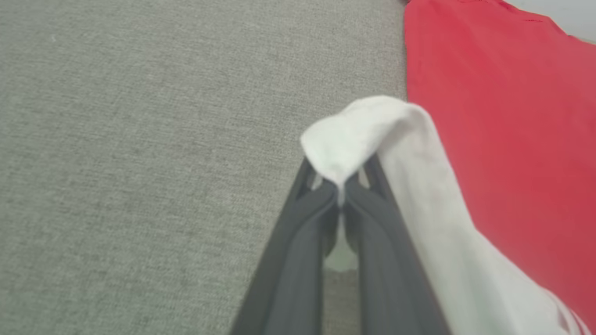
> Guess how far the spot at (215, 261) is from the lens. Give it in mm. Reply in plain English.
Close to 177mm.
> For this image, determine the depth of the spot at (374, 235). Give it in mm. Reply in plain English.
Looks like 71mm.
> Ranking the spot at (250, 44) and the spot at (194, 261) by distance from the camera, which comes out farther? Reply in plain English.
the spot at (250, 44)
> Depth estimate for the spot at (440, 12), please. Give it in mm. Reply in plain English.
Its depth is about 350mm.
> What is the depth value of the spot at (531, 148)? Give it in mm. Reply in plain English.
Roughly 247mm from the viewpoint.
